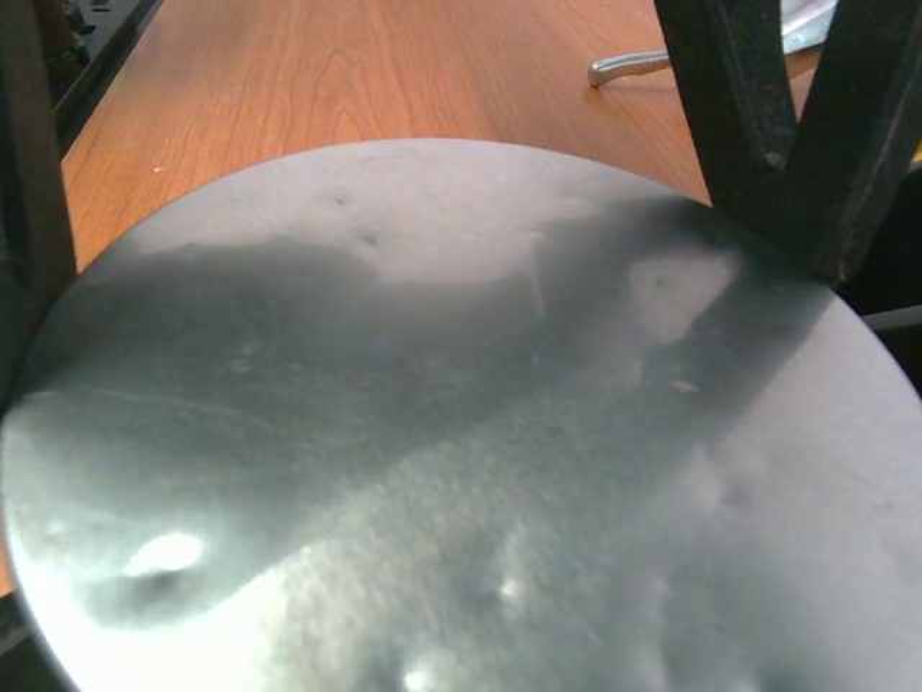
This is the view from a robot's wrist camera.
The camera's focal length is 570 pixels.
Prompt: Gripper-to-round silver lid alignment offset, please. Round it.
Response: 0 cm to the left and 5 cm up

